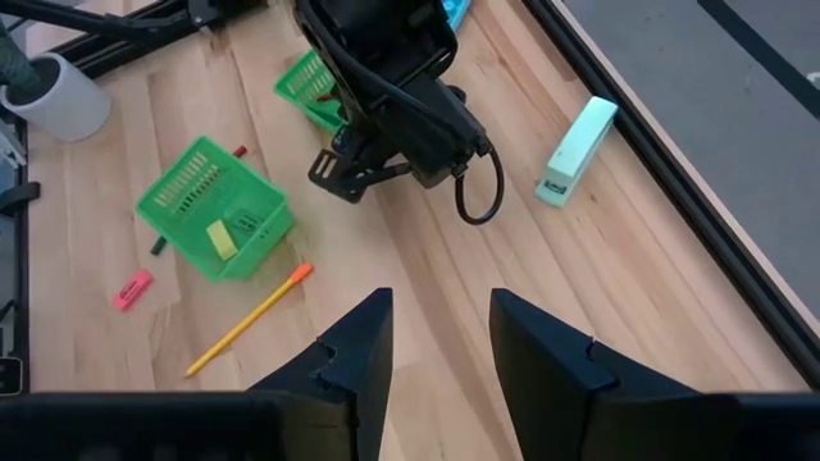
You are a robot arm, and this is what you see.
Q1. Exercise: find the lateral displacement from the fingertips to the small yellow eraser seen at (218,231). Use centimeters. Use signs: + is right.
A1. -23.1

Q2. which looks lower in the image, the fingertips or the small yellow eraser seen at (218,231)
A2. the fingertips

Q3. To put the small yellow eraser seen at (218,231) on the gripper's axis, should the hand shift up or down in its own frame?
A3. down

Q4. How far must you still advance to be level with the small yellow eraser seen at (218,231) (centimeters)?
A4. 36.2

